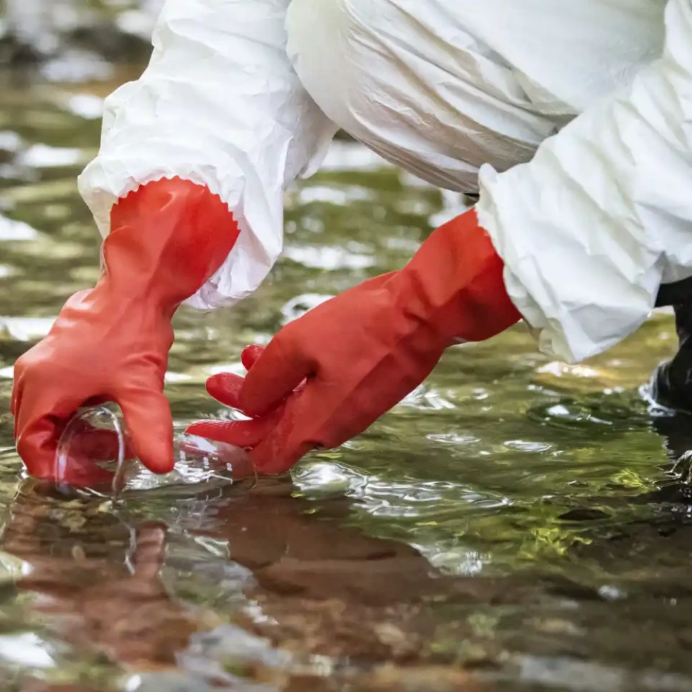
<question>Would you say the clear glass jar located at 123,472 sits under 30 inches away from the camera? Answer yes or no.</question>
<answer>No</answer>
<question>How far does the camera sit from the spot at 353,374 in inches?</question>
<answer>46.8 inches or so.</answer>
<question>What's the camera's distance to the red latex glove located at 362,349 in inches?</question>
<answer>Its depth is about 46.7 inches.</answer>
